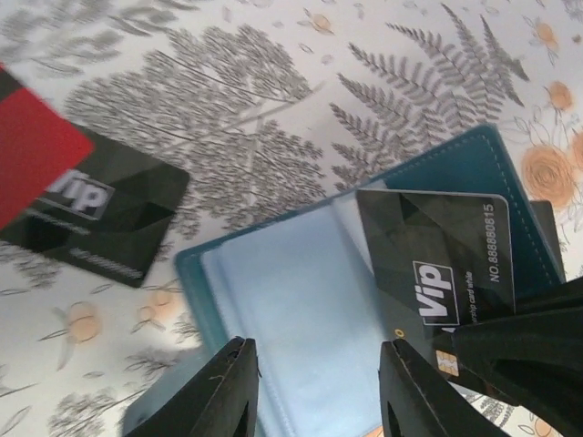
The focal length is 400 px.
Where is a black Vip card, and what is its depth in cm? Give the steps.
Location: (95, 222)
Opposite edges: (69, 263), (121, 144)
Apparent span = sqrt((121 - 69)^2 + (263 - 144)^2) = 130 px
True span: about 5.3 cm
Depth = focal length * true span / apparent span = 400 * 5.3 / 130 = 16.3 cm
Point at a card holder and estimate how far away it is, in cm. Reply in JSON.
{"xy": [278, 279], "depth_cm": 17.0}
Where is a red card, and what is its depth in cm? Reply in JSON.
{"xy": [4, 146], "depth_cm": 15.4}
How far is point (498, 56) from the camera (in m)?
0.240
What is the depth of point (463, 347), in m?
0.141
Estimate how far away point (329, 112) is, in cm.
19.9
